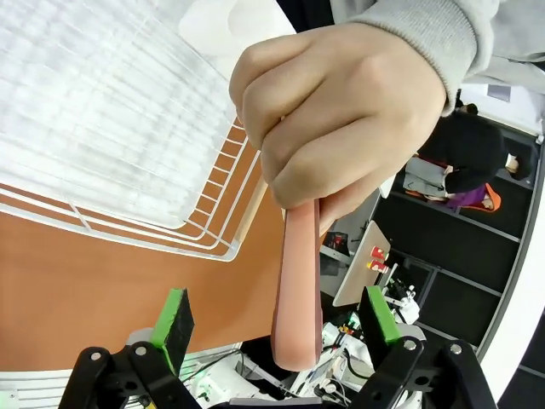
Input: What's the distance to point (329, 308) from the camera position (feet)? Round it. Digits only.
Output: 7
Input: In this picture, how far from the camera is point (426, 253) (feet)? Round it. Digits only.
Output: 14
Input: what depth is point (429, 204) at
(in feet) Round it. Digits only.
Output: 14
Input: In this photo, does point (397, 91) lie less than 0.94ft from the point the shot was taken from? True or false?
Output: true
Input: Camera-to-point (253, 369) range (feet)? Round it. Digits only.
Output: 7
Input: What's the range from the camera to point (278, 273) (feet)? Round it. Digits only.
Output: 3
Input: From the camera's point of view, is point (421, 121) more than 0.8ft away? True or false?
Output: false
Input: Estimate the true distance between point (421, 121) and point (426, 253). (in feet) Round it. Digits only.
Output: 15
